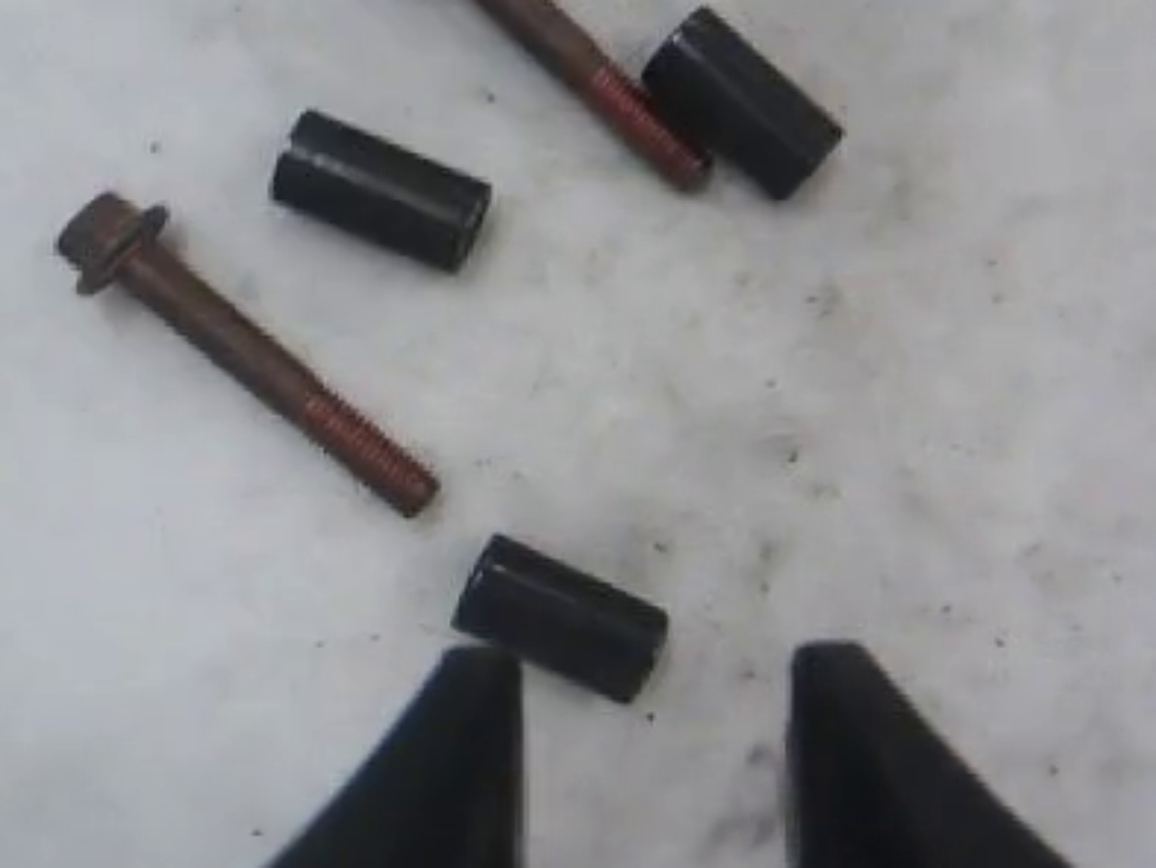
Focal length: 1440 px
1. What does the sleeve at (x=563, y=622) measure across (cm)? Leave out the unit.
1.7
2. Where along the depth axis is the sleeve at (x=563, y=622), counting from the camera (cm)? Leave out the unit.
23.9
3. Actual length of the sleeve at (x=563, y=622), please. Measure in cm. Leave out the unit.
3.5
